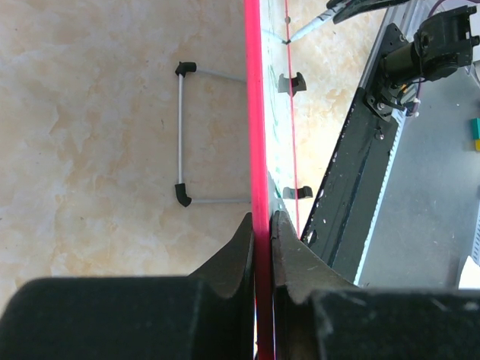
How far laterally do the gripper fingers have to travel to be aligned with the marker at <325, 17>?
For the marker at <325, 17>: 6.3 centimetres right.
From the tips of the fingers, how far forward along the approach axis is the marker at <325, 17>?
The marker at <325, 17>: 27.0 centimetres.
